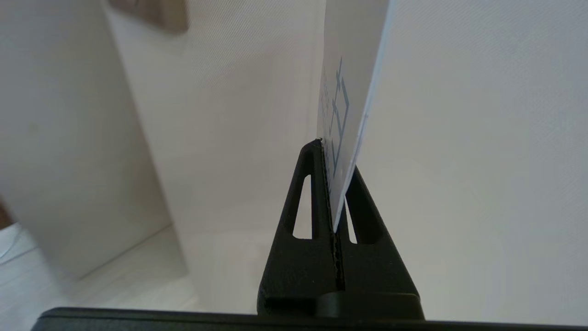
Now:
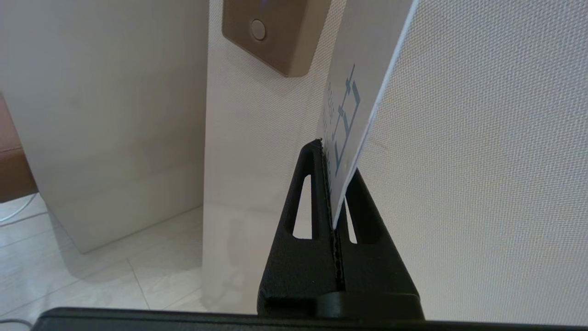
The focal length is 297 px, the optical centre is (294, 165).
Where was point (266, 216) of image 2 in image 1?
[208, 181]
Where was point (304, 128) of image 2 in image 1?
[202, 79]
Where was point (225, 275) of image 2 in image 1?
[202, 260]
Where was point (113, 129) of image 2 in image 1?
[75, 148]
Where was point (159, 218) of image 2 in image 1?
[146, 233]
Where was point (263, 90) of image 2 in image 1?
[162, 54]
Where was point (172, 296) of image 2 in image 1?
[170, 304]
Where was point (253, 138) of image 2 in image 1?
[171, 105]
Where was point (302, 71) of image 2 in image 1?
[177, 22]
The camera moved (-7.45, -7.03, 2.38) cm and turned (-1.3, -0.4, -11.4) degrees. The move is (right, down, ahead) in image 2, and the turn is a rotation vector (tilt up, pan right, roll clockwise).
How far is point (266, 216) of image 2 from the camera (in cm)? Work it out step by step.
Same point in image 1: (208, 181)
Lens distortion: small
Corrected for the turn = (208, 181) rotated by (1.3, 0.4, 11.4) degrees = (209, 157)
Disparity in y = 157 − 216 = -59 px
Pixels from centre = 157 − 165 = -8 px
Depth = (focal length × move down − pixels from centre × move ahead) / disparity = (297 × (-7.03) − (-8) × 2.38) / (-59) = (-2087.91 − (-19.04)) / (-59) = -2068.87 / (-59) = 35.1 cm
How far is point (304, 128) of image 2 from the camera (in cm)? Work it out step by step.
Same point in image 1: (202, 79)
Lens distortion: small
Corrected for the turn = (202, 79) rotated by (1.3, 0.4, 11.4) degrees = (223, 55)
Disparity in x = 223 − 304 = -81 px
Pixels from centre = 223 − 294 = -71 px
Depth = (focal length × move right − pixels from centre × move ahead) / disparity = (297 × (-7.45) − (-71) × 2.38) / (-81) = (-2212.65 − (-168.98)) / (-81) = -2043.67 / (-81) = 25.2 cm
